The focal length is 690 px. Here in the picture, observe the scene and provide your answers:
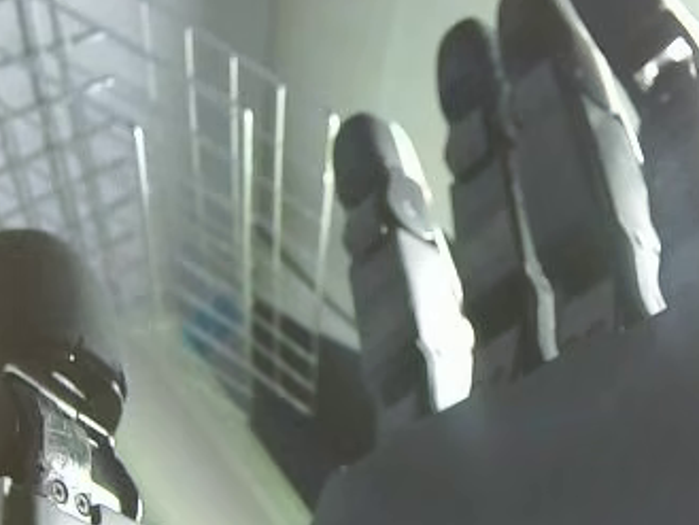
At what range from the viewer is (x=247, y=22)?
43.6 cm

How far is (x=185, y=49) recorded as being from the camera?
37.3cm

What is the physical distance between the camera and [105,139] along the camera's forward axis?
1.301 ft

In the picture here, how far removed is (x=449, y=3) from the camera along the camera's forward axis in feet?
1.31

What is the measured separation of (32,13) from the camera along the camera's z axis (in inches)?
13.13

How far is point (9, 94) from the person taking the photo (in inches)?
13.63
